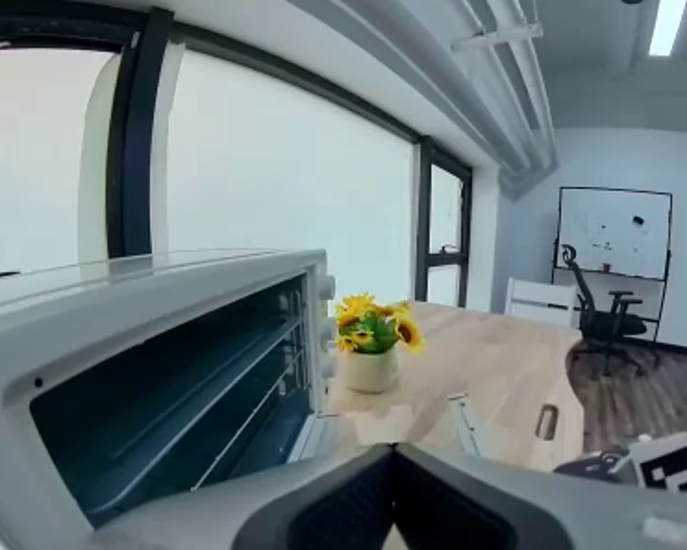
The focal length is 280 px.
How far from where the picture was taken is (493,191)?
2.277m

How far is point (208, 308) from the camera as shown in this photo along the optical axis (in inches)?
6.19

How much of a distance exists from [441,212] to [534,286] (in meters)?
1.036

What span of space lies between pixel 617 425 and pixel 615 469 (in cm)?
178.6

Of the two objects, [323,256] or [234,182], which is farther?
[234,182]

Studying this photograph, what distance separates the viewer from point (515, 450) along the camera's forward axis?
307mm

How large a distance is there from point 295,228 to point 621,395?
2405 millimetres

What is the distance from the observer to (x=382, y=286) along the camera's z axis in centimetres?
171.8

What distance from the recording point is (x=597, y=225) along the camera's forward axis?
6.792 ft

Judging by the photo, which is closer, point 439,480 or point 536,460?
point 439,480

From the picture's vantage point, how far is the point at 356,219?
1485 millimetres

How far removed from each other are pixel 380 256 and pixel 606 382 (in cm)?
202.0

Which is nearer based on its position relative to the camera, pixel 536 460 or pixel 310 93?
pixel 536 460

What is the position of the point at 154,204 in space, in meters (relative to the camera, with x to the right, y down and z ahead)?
(-0.579, -0.221, 0.784)

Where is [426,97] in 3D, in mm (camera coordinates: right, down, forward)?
(397, -909, 1259)

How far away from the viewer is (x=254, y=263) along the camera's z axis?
21.4 centimetres

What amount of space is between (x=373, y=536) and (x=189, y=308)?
13.1 cm

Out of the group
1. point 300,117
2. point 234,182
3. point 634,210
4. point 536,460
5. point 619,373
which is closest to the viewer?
point 536,460

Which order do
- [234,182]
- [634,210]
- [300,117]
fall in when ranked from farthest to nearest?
[634,210], [300,117], [234,182]

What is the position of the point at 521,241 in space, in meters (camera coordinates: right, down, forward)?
(1.963, -0.405, 2.743)

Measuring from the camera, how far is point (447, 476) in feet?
0.218

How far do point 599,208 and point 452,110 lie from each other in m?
1.911

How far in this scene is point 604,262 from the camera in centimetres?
205.5
